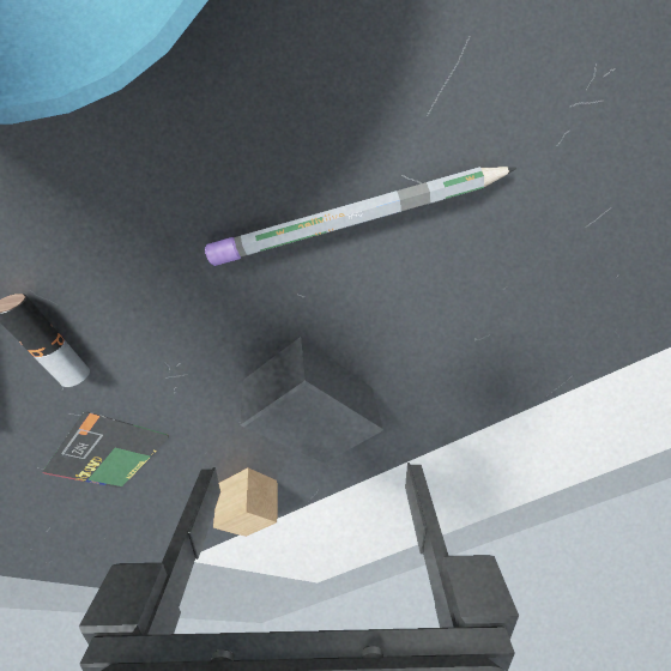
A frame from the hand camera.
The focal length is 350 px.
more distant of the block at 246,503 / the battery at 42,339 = The block.
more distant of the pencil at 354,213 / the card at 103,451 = The card.
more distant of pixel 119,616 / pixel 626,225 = Pixel 626,225.
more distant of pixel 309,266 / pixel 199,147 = Pixel 309,266.
